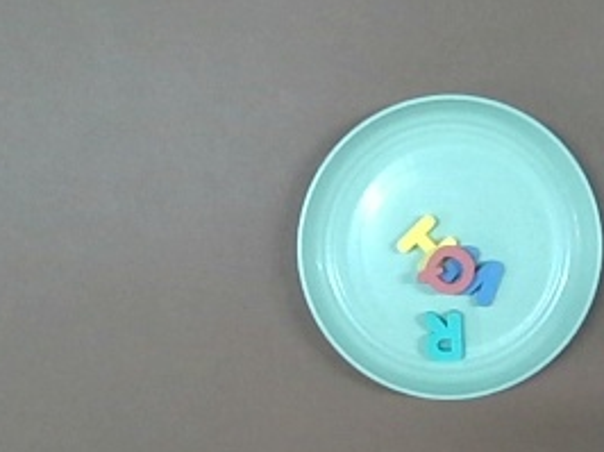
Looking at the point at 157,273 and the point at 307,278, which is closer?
the point at 307,278

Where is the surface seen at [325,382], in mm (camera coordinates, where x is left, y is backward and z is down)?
(-17, -610, 110)

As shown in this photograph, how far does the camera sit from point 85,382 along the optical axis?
24.86 inches

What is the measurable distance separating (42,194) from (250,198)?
144mm

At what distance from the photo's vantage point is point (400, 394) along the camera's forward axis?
60.4cm

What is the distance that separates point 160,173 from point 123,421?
0.578 ft

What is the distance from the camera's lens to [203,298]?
2.032ft

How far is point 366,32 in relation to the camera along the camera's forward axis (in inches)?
23.66

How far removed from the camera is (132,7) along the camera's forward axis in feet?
2.035

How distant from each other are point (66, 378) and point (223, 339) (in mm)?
116

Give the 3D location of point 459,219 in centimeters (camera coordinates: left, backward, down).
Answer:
(-10.7, -59.0, -0.4)

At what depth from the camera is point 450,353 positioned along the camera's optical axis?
23.03 inches

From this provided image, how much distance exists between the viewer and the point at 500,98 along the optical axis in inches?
23.26

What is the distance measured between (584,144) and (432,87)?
0.357 ft

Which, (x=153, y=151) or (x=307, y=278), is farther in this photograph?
(x=153, y=151)

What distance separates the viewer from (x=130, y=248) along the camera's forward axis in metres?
0.625

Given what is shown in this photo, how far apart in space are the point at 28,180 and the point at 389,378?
0.282m

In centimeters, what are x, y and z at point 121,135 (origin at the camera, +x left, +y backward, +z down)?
(12.1, -62.3, -6.0)

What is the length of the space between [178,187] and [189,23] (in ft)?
0.356

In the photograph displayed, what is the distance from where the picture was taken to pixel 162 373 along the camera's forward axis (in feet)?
2.049
